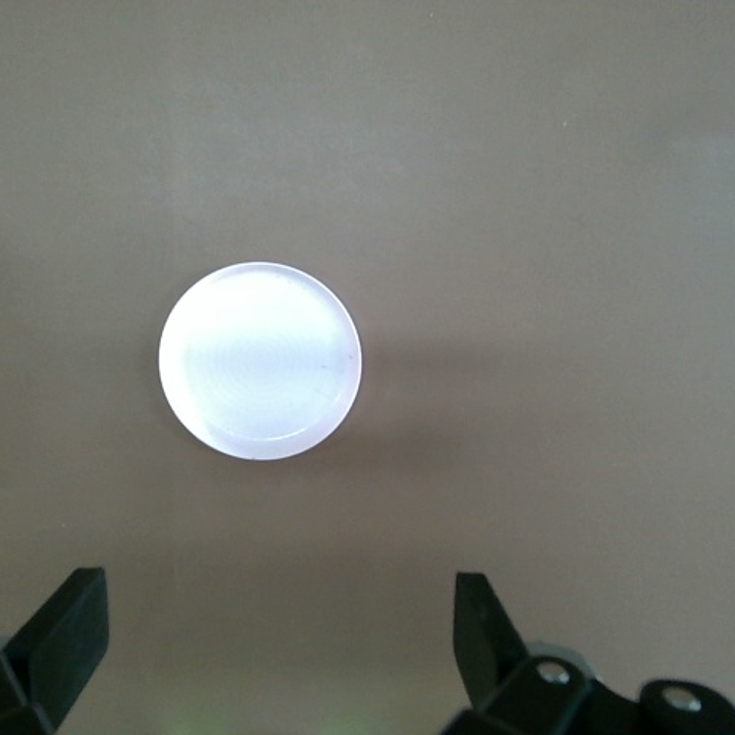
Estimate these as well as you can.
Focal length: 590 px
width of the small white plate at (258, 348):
0.186m
